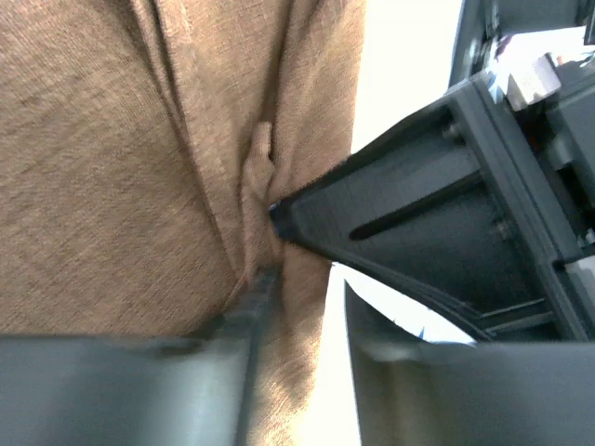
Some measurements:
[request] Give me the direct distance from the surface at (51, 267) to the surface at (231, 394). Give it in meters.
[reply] About 0.059m.
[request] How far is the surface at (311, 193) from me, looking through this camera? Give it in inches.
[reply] About 4.5in.
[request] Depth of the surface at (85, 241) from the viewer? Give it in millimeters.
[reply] About 97mm.
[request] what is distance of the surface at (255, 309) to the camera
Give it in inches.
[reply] About 3.9in.
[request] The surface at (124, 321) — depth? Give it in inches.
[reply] About 4.3in.
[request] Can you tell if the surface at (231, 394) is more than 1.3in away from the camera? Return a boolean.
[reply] True
